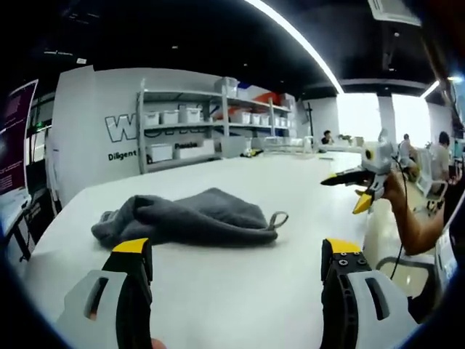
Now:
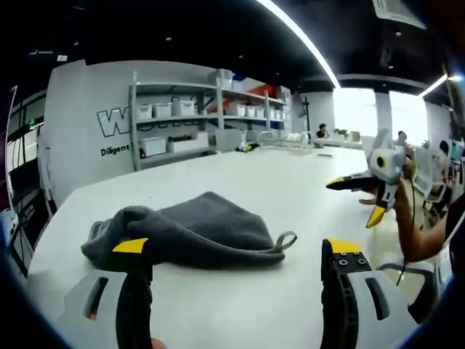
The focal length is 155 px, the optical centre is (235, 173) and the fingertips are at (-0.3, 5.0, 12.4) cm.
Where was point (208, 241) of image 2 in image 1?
[211, 220]
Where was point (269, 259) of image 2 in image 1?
[265, 237]
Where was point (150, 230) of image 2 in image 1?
[159, 214]
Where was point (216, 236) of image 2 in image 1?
[218, 218]
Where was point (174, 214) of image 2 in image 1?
[180, 203]
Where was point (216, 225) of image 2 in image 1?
[219, 209]
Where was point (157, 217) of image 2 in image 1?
[166, 203]
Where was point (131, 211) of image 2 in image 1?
[141, 197]
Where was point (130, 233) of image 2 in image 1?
[139, 216]
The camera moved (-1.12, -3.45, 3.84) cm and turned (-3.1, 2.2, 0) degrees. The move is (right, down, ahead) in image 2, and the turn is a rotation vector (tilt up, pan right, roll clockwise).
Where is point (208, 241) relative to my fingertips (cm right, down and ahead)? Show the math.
In image 1: (211, 220)
Lens distortion: too large to triangulate
Depth ~ 20.1 cm
Right of the camera ~ -3.8 cm
Down from the camera ~ 9.6 cm
From the fingertips = (right, down, depth) - fingertips = (-3.8, 9.6, 20.1) - (-0.3, 5.0, 12.4) = (-3.5, 4.6, 7.7) cm
Between the fingers? no
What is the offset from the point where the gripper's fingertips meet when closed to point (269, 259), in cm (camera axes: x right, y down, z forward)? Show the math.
In image 1: (265, 237)
Lens distortion: too large to triangulate
Depth ~ 18.9 cm
Right of the camera ~ 4.8 cm
Down from the camera ~ 11.9 cm
From the fingertips = (right, down, depth) - fingertips = (4.8, 11.9, 18.9) - (-0.3, 5.0, 12.4) = (5.1, 6.9, 6.5) cm
Between the fingers? no
